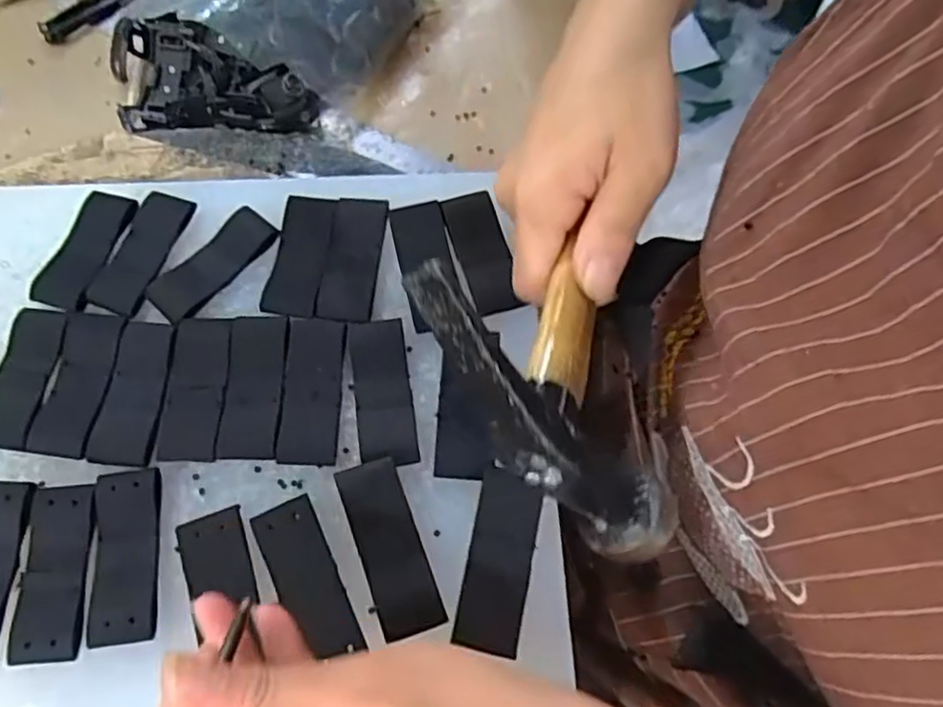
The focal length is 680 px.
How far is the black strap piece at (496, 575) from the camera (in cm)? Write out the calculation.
Edge pixels: (516, 477), (481, 651)
Real span ≈ 6.9 cm
Span in pixels = √((516 - 481)² + (651 - 477)²) = 177 px
Distance from the camera = focal length · real span / span in pixels = 680 · 6.9 / 177 = 26.5 cm
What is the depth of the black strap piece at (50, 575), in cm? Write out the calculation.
Edge pixels: (62, 488), (42, 663)
Real span ≈ 7.0 cm
Span in pixels = √((62 - 42)² + (663 - 488)²) = 176 px
Distance from the camera = focal length · real span / span in pixels = 680 · 7.0 / 176 = 27.0 cm
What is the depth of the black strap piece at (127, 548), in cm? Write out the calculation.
Edge pixels: (127, 471), (120, 645)
Real span ≈ 6.9 cm
Span in pixels = √((127 - 120)² + (645 - 471)²) = 174 px
Distance from the camera = focal length · real span / span in pixels = 680 · 6.9 / 174 = 27.0 cm
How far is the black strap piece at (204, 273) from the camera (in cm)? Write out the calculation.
Edge pixels: (159, 311), (263, 218)
Real span ≈ 6.8 cm
Span in pixels = √((263 - 159)² + (311 - 218)²) = 140 px
Distance from the camera = focal length · real span / span in pixels = 680 · 6.8 / 140 = 33.0 cm
